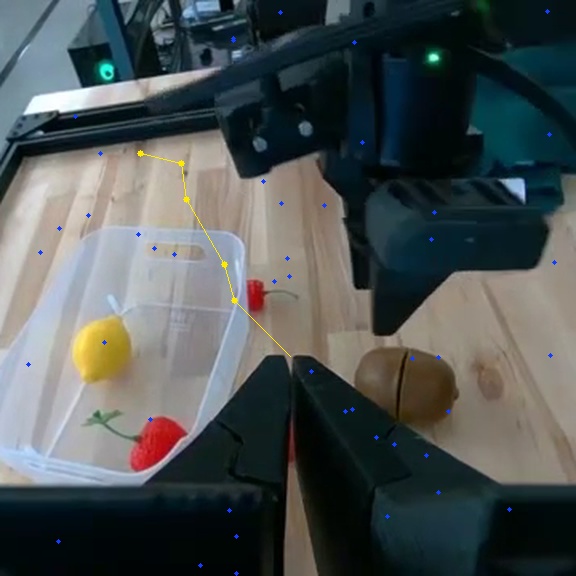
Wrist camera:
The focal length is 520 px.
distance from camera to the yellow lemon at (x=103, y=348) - 41.6 centimeters
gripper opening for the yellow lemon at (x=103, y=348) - 4.6 centimeters
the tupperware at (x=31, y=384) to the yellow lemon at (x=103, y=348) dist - 7.4 centimeters
